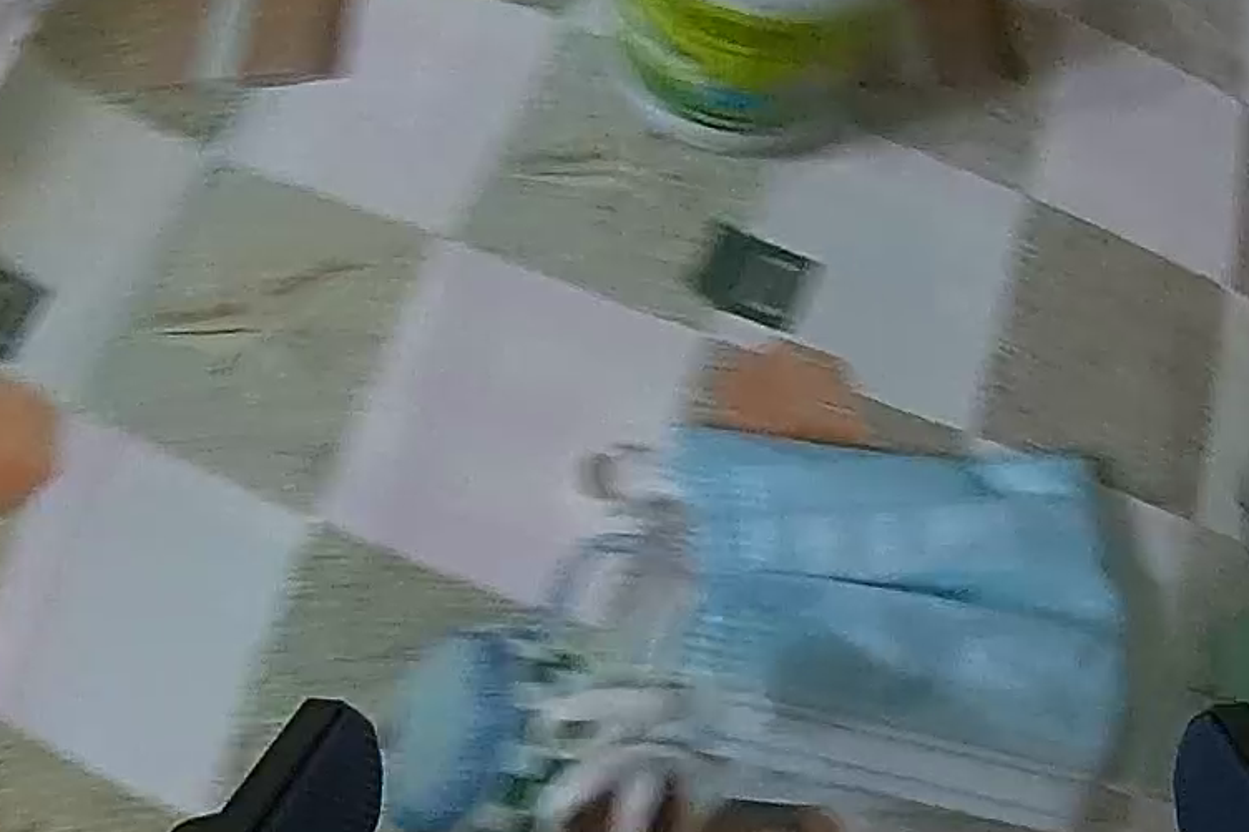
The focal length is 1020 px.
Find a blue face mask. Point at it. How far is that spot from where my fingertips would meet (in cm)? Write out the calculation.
Where the fingertips would meet: at (768, 694), depth ≈ 13.1 cm
Blue face mask: at (927, 618), depth ≈ 19.9 cm
Forward = object depth - fingertip depth = 19.9 - 13.1 = 6.8 cm
Right of the fingertips ≈ 3.1 cm
Down from the fingertips ≈ 0.3 cm
Straight-line distance = √(forward² + right² + down²) = √(6.8² + 3.1² + 0.3²) = 7.5 cm
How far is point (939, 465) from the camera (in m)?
0.212
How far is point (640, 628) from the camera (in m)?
0.201
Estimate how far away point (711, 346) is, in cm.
22.2
